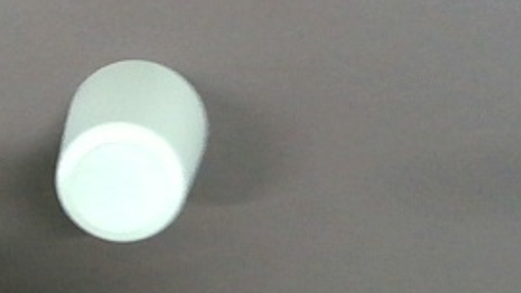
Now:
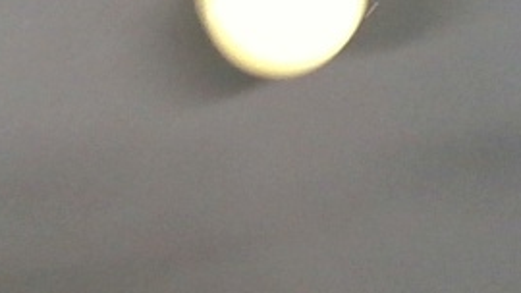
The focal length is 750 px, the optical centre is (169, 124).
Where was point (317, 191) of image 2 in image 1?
[102, 1]
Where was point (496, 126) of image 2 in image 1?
out of view
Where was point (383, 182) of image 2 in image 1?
out of view
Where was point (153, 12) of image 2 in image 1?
out of view
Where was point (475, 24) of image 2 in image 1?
out of view
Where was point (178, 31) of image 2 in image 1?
out of view
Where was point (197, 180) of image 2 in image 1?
out of view
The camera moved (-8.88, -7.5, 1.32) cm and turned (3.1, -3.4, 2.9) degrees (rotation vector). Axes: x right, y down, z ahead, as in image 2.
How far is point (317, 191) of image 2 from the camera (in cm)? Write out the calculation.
In image 1: (102, 1)
Lens distortion: small
Corrected for the turn = (102, 1) rotated by (-3.1, 3.4, -2.9) degrees = (142, 45)
Shift in x = 142 - 317 = -175 px
Pixels from centre = 142 - 169 = -27 px
Depth = (focal length · move right - pixels from centre · move ahead) / shift = (750 · (-8.88) - (-27) · 1.32) / (-175) = (-6660 - (-35.64)) / (-175) = -6624.36 / (-175) = 37.9 cm
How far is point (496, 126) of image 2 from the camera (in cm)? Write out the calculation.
In image 1: out of view, so can't triangulate
Estimated depth ≈ 36.0 cm
